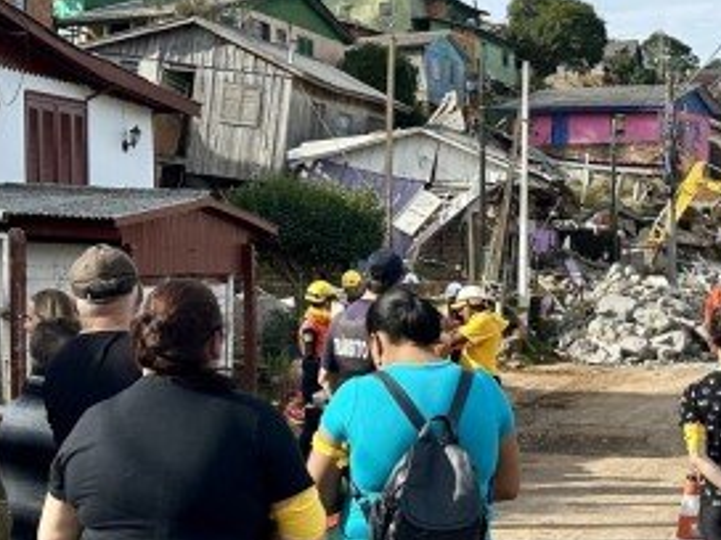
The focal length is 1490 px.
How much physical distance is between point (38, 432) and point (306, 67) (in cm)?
3738

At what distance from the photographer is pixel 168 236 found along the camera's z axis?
1686cm

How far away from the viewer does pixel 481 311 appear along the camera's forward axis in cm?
992

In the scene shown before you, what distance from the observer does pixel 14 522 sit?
17.9ft

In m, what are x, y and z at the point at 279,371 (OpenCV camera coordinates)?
(-1.12, 1.44, 21.17)

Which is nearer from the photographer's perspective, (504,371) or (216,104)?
(504,371)

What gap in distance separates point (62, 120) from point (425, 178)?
1937 centimetres

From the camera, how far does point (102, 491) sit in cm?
350

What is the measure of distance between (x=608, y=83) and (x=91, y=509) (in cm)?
7487

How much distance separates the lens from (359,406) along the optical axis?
14.0 ft

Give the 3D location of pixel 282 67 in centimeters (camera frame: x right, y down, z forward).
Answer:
(-195, -516, 3837)

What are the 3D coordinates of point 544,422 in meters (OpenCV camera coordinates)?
(2.39, 1.97, 19.10)

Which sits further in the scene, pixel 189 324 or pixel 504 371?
pixel 504 371

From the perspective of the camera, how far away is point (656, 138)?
61.5 metres

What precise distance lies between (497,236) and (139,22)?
16713 millimetres

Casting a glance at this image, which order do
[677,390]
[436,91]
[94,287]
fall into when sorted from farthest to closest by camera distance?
1. [436,91]
2. [677,390]
3. [94,287]

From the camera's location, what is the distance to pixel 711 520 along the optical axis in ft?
20.9

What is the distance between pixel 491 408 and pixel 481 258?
104 ft

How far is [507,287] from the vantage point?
111 ft

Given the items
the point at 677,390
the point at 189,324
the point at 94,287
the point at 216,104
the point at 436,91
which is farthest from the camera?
the point at 436,91

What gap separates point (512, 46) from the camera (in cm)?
7471

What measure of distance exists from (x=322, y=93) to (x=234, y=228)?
2319 cm

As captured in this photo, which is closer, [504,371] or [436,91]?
[504,371]
